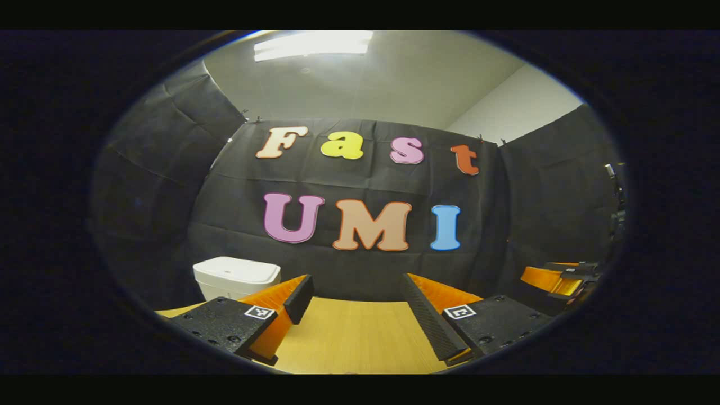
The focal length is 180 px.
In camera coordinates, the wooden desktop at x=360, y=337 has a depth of 42.3 centimeters.
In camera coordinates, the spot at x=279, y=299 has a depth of 9.2 centimeters.
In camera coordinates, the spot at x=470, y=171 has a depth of 80.0 centimeters.
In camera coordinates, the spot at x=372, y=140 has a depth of 92.2 centimeters.
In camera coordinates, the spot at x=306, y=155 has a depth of 88.5 centimeters.
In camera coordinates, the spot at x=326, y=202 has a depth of 80.6 centimeters.
